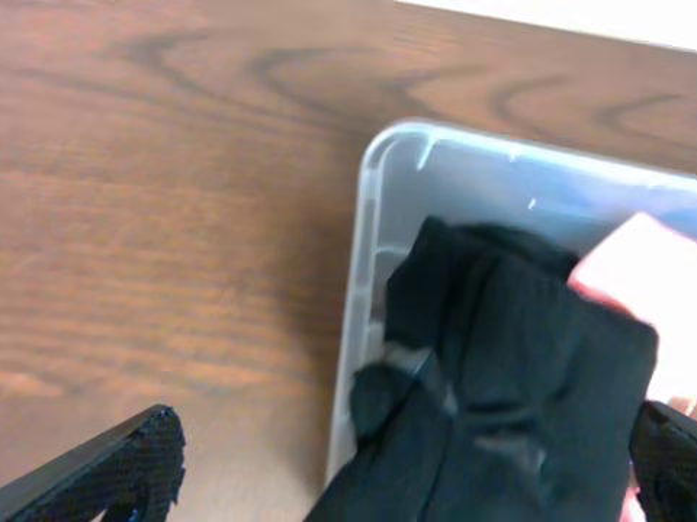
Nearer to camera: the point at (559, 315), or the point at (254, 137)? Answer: The point at (559, 315)
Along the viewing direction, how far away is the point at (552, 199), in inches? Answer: Approx. 10.0 inches
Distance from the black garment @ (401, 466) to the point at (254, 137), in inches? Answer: Approx. 10.8 inches
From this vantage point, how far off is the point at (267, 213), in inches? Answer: Approx. 13.7 inches
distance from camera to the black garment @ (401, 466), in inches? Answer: Approx. 6.6 inches
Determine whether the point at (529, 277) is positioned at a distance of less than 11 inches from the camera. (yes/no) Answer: Yes
